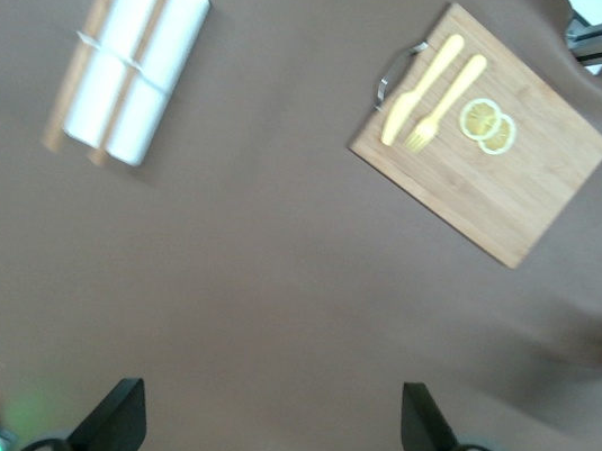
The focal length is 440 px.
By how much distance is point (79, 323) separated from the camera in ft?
2.104

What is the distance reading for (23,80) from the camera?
565 mm

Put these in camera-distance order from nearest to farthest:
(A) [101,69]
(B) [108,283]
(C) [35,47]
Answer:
(A) [101,69] → (C) [35,47] → (B) [108,283]

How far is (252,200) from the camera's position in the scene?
24.92 inches

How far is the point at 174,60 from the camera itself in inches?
22.70

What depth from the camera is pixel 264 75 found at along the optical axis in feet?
1.965

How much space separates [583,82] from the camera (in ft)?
2.125

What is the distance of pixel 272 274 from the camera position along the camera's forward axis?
661mm

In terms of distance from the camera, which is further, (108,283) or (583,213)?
(583,213)

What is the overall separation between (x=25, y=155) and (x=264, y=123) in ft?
1.064

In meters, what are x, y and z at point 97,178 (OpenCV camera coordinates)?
(-0.280, -0.065, 0.601)

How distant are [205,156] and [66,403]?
44.3 cm

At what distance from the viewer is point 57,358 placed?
2.129 feet

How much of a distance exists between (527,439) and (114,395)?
875 millimetres

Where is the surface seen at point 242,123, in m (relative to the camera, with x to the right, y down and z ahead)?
(-0.081, -0.141, 0.608)

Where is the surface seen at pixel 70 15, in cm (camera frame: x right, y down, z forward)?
(-29.1, -26.5, 55.6)

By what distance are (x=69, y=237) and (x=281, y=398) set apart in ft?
1.347

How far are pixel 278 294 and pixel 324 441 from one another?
285mm

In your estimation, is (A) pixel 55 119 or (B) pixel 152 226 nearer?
(A) pixel 55 119

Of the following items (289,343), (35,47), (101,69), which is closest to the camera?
(101,69)

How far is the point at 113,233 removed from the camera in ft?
2.033

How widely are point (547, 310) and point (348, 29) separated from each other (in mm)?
558

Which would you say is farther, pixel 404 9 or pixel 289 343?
pixel 289 343
